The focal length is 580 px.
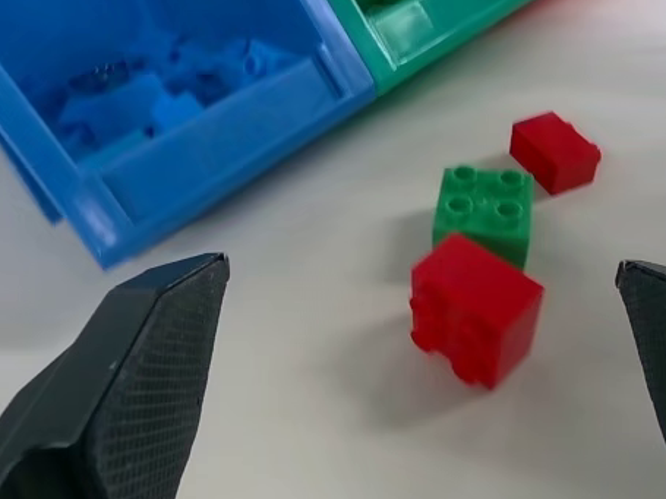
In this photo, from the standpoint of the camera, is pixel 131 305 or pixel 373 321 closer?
pixel 131 305

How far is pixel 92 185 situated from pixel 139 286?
125 mm

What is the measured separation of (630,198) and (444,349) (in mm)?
103

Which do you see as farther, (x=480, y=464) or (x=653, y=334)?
(x=480, y=464)

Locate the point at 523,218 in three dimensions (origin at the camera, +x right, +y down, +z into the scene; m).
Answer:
(0.064, -0.010, 0.191)

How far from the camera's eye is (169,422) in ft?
0.252

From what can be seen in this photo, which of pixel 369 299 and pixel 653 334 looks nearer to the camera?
pixel 653 334

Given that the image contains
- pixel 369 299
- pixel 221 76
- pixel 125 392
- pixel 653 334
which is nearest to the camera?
pixel 125 392

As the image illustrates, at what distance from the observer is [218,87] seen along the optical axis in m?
0.264

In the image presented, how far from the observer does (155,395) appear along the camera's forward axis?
0.240 feet

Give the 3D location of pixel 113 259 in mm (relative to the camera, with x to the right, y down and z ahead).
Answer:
(-72, 3, 197)

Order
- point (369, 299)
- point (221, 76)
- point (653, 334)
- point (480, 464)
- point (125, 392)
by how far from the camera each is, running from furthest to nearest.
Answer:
point (221, 76), point (369, 299), point (480, 464), point (653, 334), point (125, 392)

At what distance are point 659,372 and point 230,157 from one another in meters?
0.164

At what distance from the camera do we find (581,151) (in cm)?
21.9

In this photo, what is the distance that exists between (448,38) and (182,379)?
0.761ft

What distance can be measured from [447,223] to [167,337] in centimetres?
13.4

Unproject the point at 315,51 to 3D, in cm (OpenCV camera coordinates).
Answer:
(-0.7, -8.0, 23.3)

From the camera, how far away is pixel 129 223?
0.645ft

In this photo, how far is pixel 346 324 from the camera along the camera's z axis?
190 mm

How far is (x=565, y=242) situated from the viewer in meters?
0.206

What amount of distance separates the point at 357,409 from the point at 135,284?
10.2cm

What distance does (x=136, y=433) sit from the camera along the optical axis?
0.224 ft

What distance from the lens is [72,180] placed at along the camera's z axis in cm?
19.1
